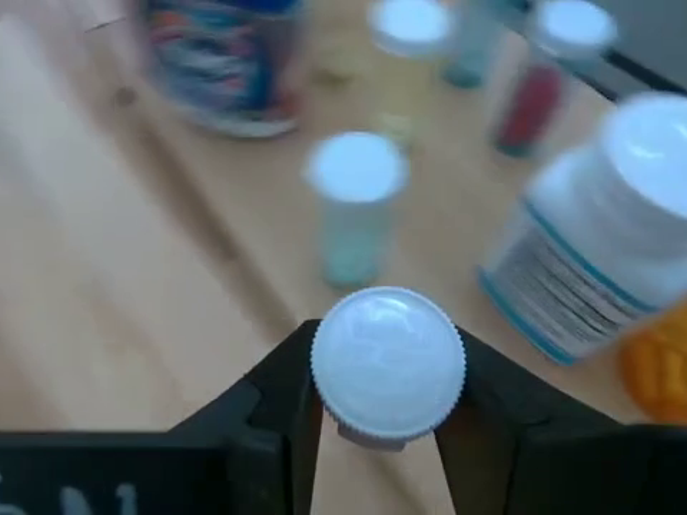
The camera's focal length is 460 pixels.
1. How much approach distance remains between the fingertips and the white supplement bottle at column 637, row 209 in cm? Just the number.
0.9
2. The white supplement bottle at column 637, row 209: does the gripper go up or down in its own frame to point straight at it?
up
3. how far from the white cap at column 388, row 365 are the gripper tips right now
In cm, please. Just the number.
3.1
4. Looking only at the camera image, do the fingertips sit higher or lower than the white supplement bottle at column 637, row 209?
lower
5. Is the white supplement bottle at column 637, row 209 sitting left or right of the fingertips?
right
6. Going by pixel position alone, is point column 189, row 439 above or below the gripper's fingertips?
below
